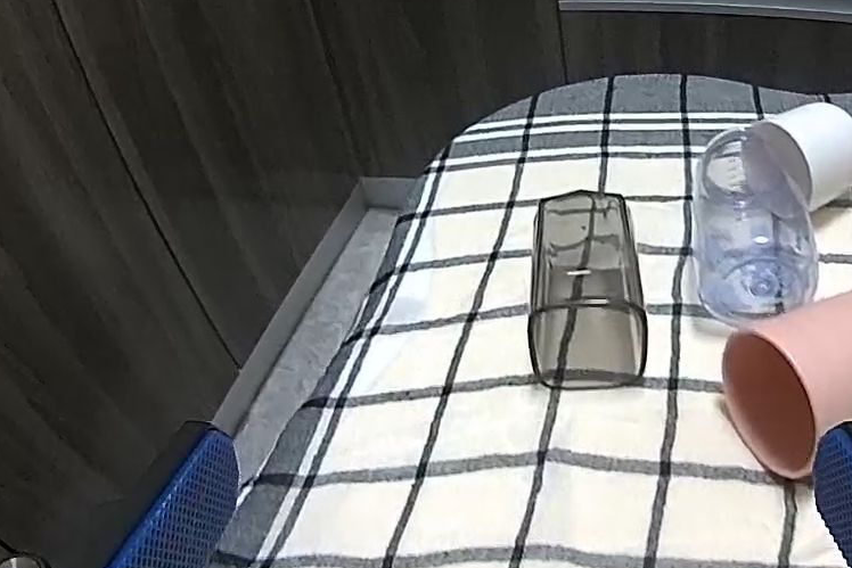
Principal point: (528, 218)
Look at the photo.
Along the camera axes (x right, y up, z backward), how far is the smoky square tumbler from the camera in each direction? Give signed values in cm.
Answer:
(2.8, -3.0, -32.1)
